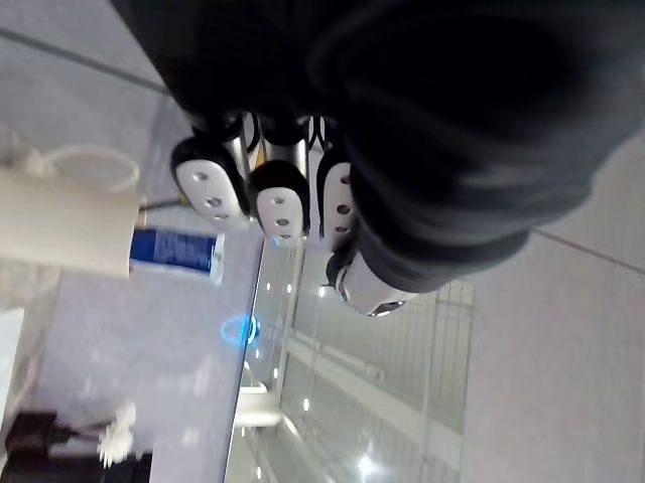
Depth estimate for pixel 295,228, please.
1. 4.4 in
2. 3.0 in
1
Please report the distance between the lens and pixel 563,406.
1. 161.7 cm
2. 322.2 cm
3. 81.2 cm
3
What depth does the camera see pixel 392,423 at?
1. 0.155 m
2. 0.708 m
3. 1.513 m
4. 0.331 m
2
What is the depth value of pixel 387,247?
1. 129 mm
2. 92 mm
2
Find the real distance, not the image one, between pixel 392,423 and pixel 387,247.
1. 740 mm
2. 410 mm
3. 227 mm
1
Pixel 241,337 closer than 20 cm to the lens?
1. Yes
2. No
2
